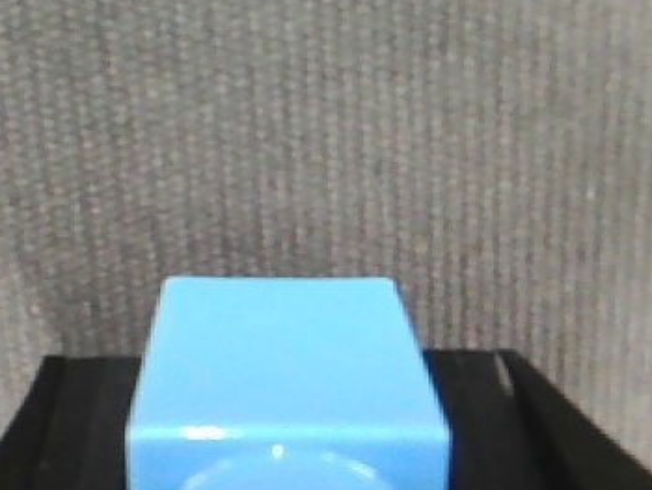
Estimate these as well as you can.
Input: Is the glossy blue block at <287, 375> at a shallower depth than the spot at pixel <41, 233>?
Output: yes
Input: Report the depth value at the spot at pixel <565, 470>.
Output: 0.087 m
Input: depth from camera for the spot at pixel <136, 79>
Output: 0.123 m
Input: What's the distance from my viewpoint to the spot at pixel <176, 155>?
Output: 0.127 m
